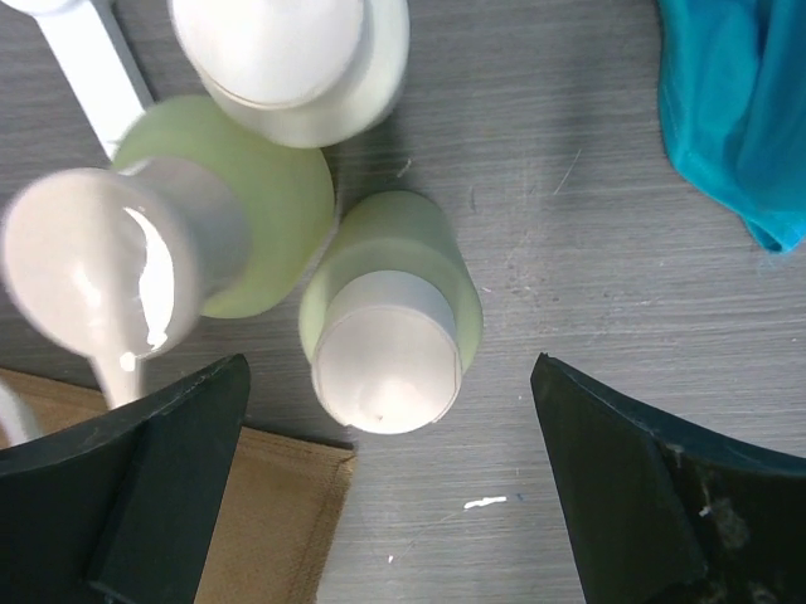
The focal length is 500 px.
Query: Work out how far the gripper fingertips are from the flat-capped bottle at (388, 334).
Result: About 1.0 cm.
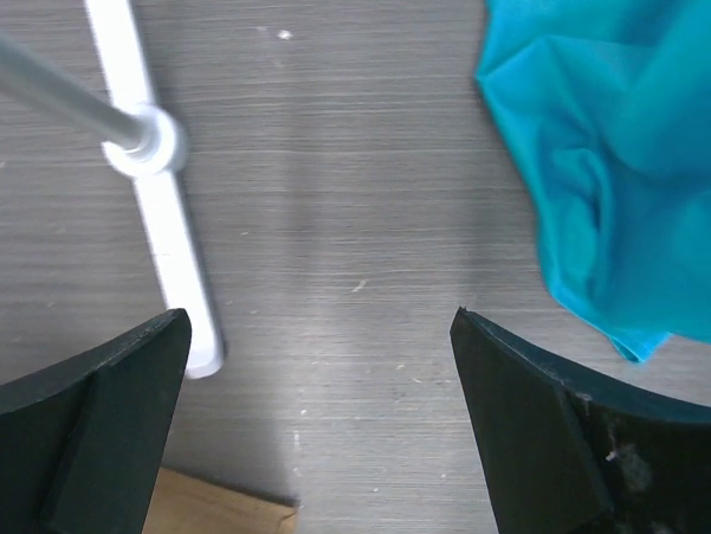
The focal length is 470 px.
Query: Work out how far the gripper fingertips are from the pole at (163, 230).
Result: About 24.6 cm.
